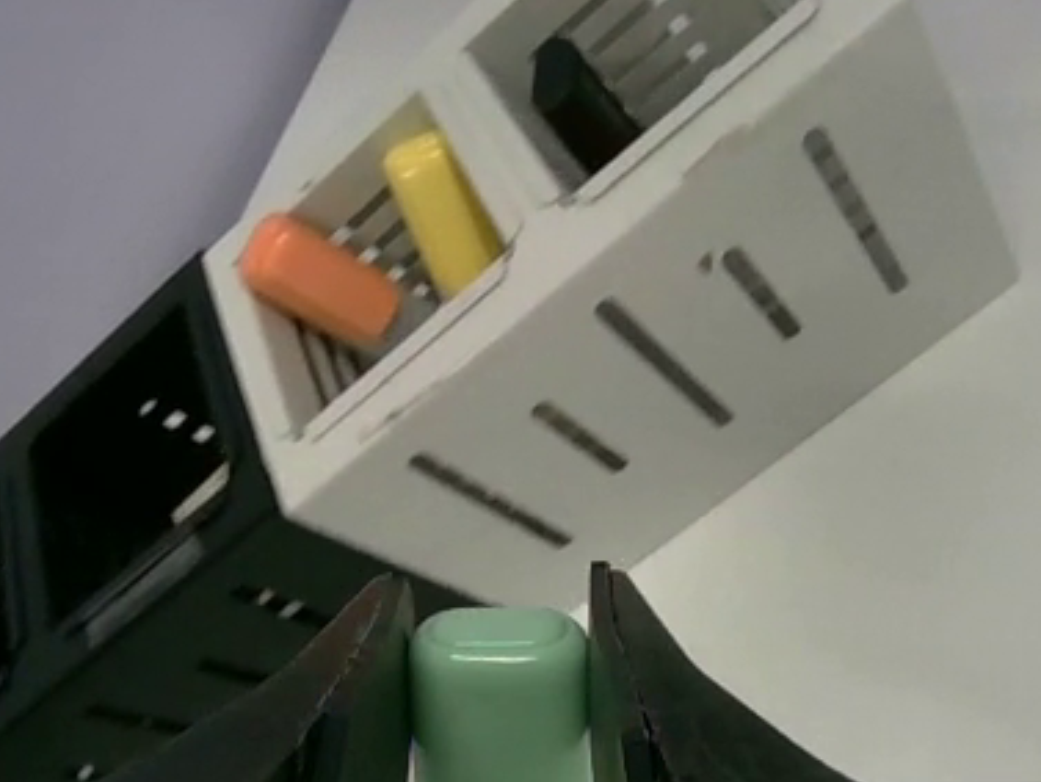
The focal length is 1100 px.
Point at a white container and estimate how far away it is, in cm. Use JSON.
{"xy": [697, 299], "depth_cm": 27.8}
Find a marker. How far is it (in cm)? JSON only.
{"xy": [501, 761], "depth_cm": 14.6}
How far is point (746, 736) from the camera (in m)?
0.090
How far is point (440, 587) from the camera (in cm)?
33.0
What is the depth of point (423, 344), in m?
0.268
